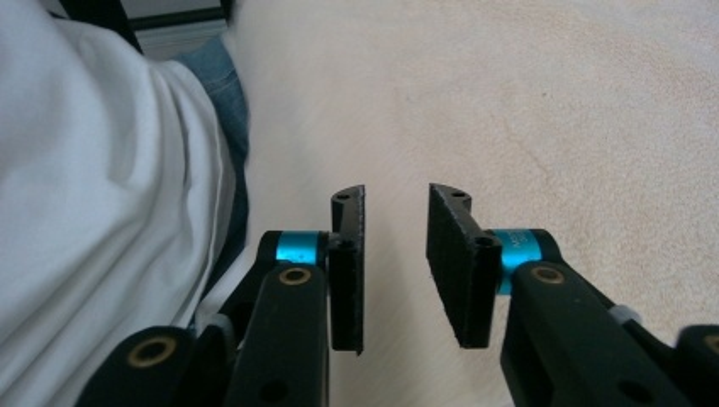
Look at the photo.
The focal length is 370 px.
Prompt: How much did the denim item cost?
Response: The photo can't tell you what the denim item cost.

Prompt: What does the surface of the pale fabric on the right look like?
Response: Fuzzy and slightly nubby

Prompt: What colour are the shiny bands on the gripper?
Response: The shiny bands are bright blue.

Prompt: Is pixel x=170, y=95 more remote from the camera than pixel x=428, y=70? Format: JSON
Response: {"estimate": true}

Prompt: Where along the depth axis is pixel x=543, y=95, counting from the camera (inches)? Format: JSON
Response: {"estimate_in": 8.5}

